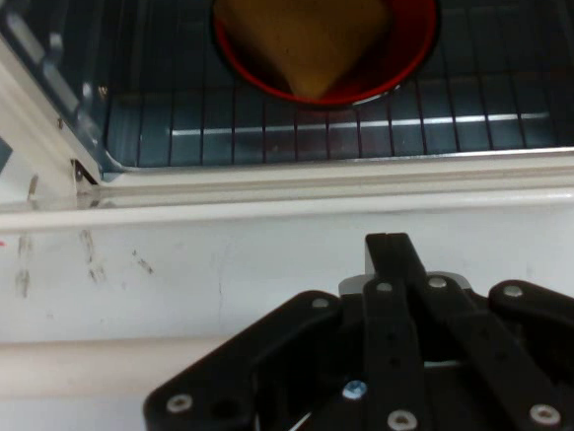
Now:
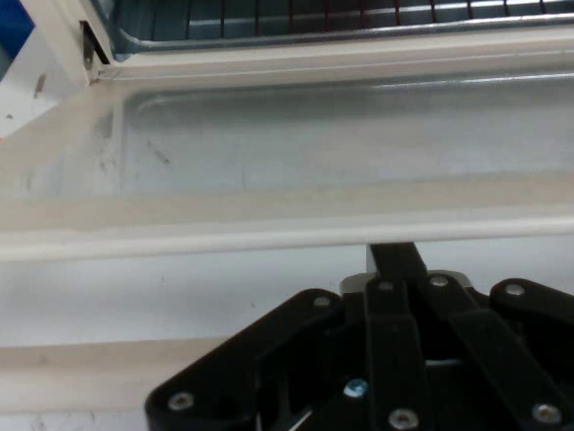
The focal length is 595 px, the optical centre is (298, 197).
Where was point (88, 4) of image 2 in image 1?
[78, 145]
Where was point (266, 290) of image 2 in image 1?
hidden
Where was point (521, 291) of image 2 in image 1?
on the gripper
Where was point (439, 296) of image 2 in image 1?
on the gripper
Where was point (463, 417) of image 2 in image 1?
on the gripper
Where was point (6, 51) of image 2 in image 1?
out of view
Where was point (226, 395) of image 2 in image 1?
on the gripper
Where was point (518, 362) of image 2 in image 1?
on the gripper
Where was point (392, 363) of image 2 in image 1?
on the gripper
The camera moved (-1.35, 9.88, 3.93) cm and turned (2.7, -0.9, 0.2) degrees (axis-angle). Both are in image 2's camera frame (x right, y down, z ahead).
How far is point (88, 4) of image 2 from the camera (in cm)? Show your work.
Match in image 1: (78, 145)
Lens distortion: small
Without the rotation = (78, 145) rotated by (-2.7, 0.9, -0.2) degrees = (89, 174)
Disparity in y = 174 - 4 = 170 px
Pixels from centre = 174 - 197 = -23 px
Depth = (focal length * move down - pixels from centre * move ahead) / disparity = (595 * 9.88 - (-23) * 3.93) / 170 = (5878.6 - (-90.39)) / 170 = 5968.99 / 170 = 35.1 cm
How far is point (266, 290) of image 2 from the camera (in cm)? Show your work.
Match in image 1: hidden, so can't triangulate
Depth ≈ 37.4 cm
